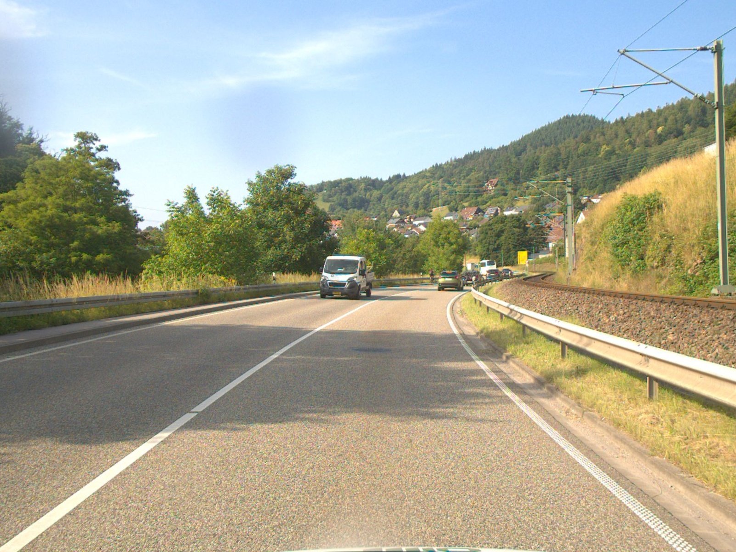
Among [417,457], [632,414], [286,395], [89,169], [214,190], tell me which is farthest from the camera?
[89,169]

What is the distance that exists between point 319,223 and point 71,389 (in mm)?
47107

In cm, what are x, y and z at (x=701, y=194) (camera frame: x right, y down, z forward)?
(1427, -330, 3150)

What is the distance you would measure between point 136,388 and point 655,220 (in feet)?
95.6

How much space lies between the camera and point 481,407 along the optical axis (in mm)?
8722

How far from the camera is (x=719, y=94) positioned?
75.4 ft

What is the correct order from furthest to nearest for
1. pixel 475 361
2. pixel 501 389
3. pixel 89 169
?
1. pixel 89 169
2. pixel 475 361
3. pixel 501 389

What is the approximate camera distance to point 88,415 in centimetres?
761

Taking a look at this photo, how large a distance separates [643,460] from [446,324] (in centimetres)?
1594

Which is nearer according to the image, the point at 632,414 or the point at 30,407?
the point at 632,414

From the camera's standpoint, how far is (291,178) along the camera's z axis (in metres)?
56.7

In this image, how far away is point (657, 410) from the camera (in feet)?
24.1

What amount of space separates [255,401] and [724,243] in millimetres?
19163

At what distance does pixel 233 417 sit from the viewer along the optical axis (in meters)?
7.71

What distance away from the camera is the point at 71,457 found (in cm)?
602

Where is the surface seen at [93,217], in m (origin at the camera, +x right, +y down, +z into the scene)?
(-18.78, -3.78, 51.11)

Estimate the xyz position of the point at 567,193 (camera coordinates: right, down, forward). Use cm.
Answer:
(1541, -602, 5689)

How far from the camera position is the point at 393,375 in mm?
11206

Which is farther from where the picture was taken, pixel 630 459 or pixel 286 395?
pixel 286 395

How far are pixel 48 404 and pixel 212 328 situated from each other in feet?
34.8

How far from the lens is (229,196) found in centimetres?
3938

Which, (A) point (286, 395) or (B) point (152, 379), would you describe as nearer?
(A) point (286, 395)

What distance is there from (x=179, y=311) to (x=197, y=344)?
859 cm
